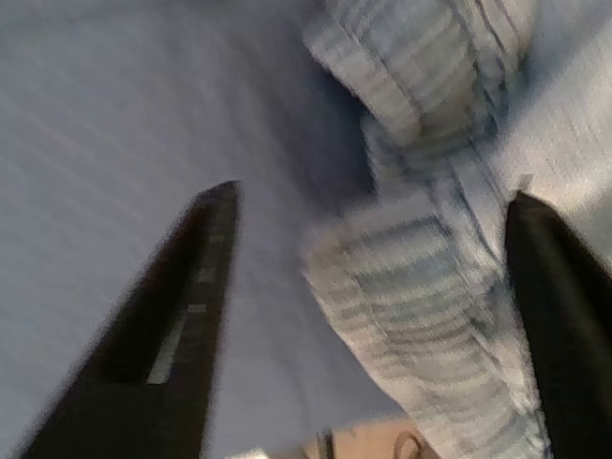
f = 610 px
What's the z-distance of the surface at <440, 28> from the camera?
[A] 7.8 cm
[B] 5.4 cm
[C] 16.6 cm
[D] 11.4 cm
C
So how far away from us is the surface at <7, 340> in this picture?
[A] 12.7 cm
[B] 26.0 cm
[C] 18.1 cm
C
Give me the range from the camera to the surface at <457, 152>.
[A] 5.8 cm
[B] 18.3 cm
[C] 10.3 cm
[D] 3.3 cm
B
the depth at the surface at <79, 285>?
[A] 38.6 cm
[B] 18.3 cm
B
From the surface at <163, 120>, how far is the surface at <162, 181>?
1.8 cm.
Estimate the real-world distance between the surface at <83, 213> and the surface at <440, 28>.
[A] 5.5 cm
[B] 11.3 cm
B
